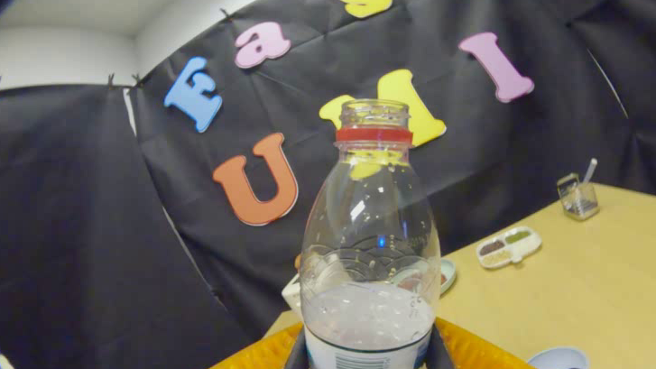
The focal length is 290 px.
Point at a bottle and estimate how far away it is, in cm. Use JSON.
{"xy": [368, 273], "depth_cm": 10.0}
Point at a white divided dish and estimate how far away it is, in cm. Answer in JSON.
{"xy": [521, 240], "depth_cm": 67.0}
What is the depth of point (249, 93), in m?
0.957
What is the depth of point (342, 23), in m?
0.901
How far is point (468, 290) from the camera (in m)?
0.594
